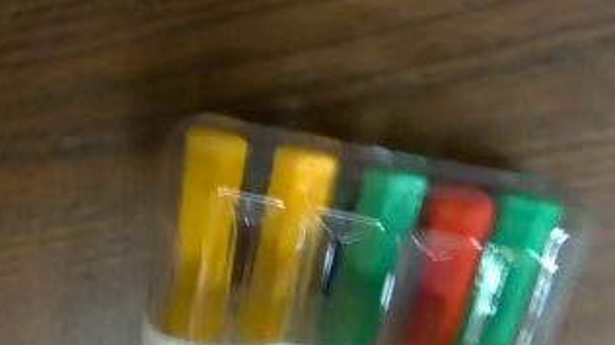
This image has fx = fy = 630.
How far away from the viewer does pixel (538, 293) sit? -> Its depth is about 10.9 cm.
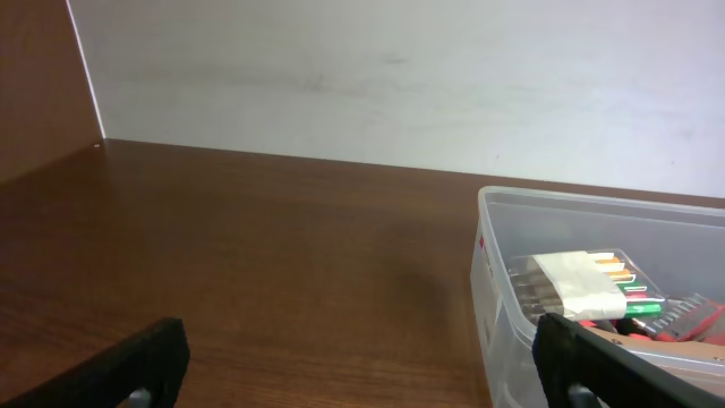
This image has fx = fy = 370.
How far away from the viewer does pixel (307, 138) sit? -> Its depth is about 63.4 cm.
